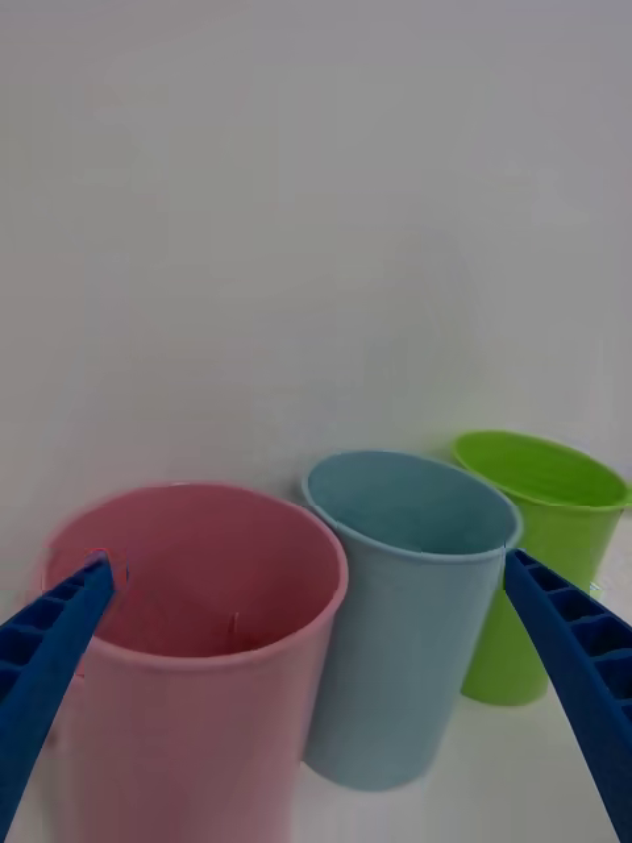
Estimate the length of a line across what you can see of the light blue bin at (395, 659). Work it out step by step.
True size ≈ 26.1 cm
Opposite edges: (411, 454), (412, 780)
Size in pixels = √((412 − 411)² + (780 − 454)²) = 326 px
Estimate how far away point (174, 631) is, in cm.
39.0
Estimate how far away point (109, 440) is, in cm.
33.7
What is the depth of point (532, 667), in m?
0.475
